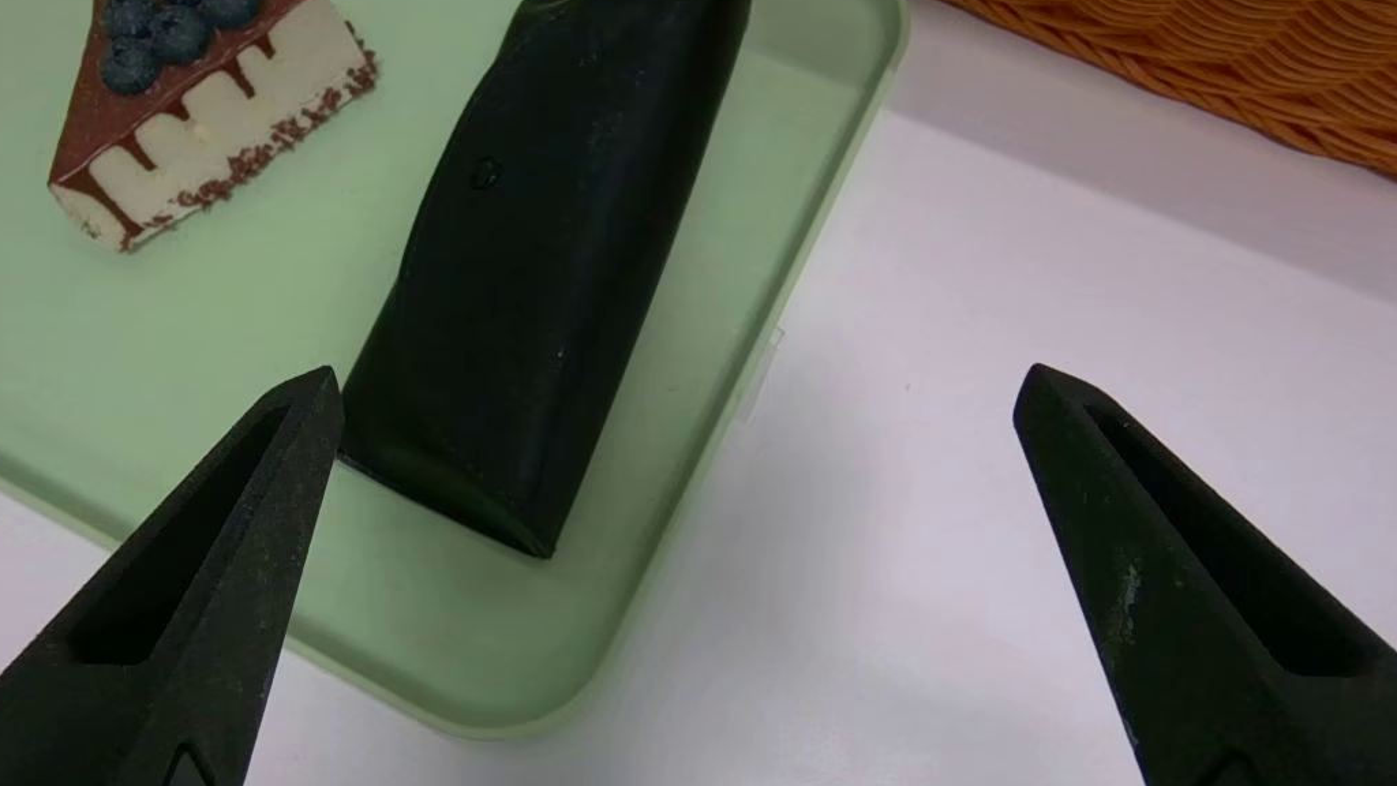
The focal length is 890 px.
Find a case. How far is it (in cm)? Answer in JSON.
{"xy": [550, 235], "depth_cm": 22.5}
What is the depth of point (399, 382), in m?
0.226
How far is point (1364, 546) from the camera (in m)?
0.236
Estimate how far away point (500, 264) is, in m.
0.226
